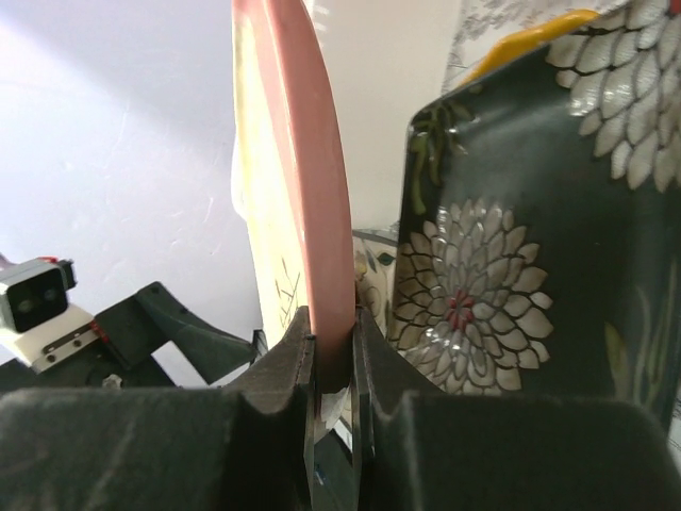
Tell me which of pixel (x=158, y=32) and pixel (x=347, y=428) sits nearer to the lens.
Pixel (x=347, y=428).
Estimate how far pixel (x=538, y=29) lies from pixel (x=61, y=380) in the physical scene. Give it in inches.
14.9 inches.
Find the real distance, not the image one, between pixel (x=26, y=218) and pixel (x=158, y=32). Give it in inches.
17.4 inches.
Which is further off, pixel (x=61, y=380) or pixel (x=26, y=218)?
Pixel (x=26, y=218).
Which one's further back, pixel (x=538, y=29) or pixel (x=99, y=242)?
Pixel (x=99, y=242).
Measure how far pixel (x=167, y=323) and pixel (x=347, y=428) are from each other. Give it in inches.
9.2 inches.
